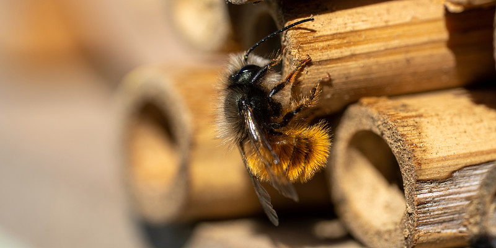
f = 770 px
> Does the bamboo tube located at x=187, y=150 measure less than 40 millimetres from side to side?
Yep.
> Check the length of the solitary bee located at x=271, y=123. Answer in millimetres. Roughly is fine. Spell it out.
Thirteen millimetres.
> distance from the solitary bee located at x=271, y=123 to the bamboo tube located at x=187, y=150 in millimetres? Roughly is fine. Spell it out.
Twelve millimetres.
